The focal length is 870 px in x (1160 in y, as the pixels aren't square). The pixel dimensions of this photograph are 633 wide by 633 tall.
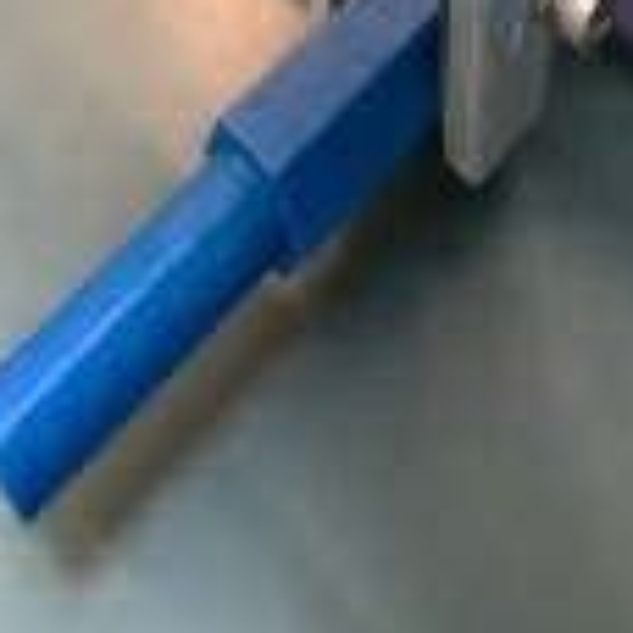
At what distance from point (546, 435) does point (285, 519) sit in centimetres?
4.1

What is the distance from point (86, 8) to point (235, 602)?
9.9cm

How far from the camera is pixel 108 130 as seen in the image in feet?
0.534

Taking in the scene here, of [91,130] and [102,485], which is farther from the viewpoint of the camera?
[91,130]

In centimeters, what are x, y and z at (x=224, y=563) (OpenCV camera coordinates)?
(-1.3, 2.7, 12.8)

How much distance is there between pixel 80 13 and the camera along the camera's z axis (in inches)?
6.93

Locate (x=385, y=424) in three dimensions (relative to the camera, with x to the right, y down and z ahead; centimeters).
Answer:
(1.1, 1.3, 13.6)

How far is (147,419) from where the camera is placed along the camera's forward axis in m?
0.139

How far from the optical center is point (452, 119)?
0.141 m

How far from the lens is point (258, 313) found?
145 millimetres

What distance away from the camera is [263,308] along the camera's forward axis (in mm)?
146

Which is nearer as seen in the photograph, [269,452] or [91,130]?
[269,452]

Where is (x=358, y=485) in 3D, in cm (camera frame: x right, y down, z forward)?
(0.6, 1.9, 13.2)

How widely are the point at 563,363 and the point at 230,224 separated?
0.056 meters

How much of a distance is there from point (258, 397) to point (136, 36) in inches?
2.63

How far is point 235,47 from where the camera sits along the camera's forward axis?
17.0cm

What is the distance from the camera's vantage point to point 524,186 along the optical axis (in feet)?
0.502

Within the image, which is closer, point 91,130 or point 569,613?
point 569,613

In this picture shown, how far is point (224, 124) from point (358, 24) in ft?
0.084

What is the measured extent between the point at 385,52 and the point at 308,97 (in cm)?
1.4

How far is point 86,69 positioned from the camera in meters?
0.170
